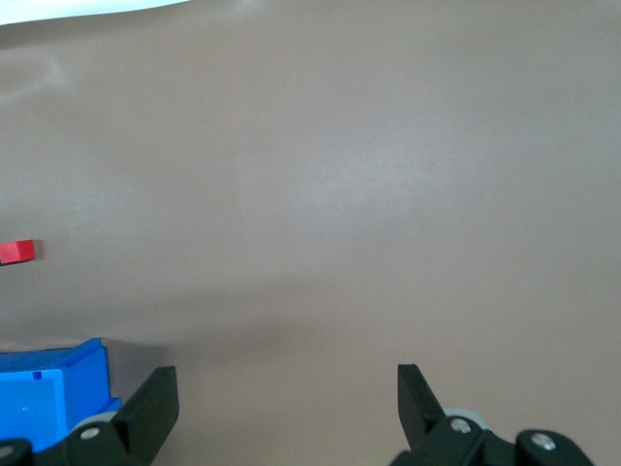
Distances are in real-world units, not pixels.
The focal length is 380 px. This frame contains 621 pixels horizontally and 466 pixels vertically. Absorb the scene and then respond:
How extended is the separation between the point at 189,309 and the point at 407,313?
0.398 m

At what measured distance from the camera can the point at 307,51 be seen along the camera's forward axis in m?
0.664

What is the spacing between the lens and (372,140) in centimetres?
66.9

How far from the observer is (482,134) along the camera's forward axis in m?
0.665

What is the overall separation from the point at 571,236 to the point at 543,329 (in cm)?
17.6

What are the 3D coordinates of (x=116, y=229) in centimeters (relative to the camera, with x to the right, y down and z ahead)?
(-36.0, -0.9, 68.6)

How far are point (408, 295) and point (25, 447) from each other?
638 millimetres

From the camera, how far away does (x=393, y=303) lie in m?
0.683

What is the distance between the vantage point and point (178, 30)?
26.24 inches

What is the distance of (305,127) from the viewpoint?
2.200 feet

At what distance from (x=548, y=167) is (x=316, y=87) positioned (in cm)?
43.8

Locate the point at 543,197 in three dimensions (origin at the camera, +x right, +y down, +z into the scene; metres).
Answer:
(0.414, -0.066, 0.669)

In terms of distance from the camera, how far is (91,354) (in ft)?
2.110

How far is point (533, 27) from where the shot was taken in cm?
65.5

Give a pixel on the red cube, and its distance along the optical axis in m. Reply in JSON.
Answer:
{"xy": [16, 251], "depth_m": 0.658}
